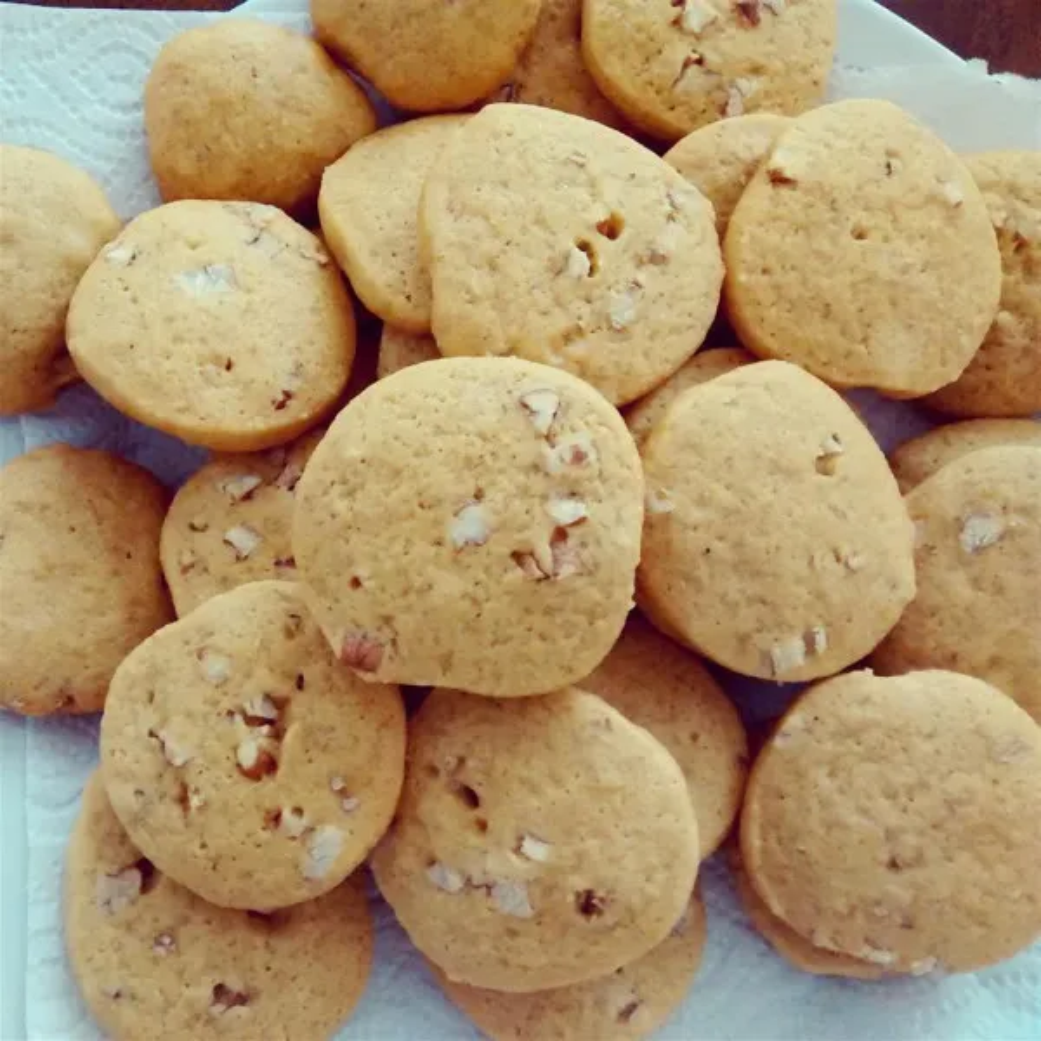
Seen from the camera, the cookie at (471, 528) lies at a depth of 0.33 metres.
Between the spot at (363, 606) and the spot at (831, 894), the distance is 0.11 metres.
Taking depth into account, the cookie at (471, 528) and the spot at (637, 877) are 0.07 metres apart.
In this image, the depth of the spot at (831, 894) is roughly 0.36 metres.
